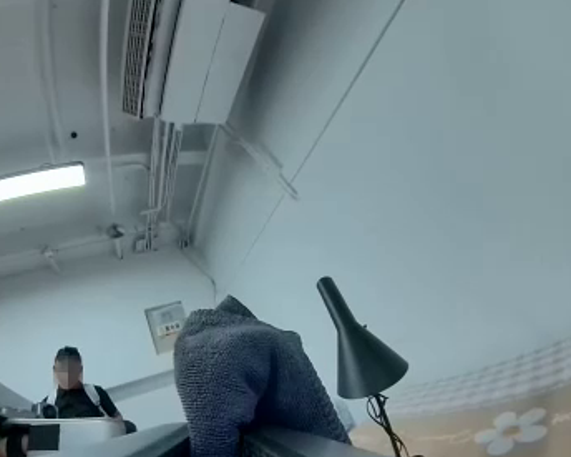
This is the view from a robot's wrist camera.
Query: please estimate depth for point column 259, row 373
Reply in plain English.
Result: The depth is 0.09 m.
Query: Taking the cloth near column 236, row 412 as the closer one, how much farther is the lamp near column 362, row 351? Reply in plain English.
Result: Roughly 0.36 m.
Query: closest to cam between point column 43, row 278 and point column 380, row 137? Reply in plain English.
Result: It's point column 380, row 137.
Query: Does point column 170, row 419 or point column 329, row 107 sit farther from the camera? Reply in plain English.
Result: Point column 170, row 419, I'd say.
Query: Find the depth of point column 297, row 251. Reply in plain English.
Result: Point column 297, row 251 sits about 1.84 m away.
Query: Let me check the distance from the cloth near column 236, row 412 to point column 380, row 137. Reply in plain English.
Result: Around 1.41 m, point to point.
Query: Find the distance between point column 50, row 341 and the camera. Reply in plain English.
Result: Point column 50, row 341 sits about 1.69 m away.
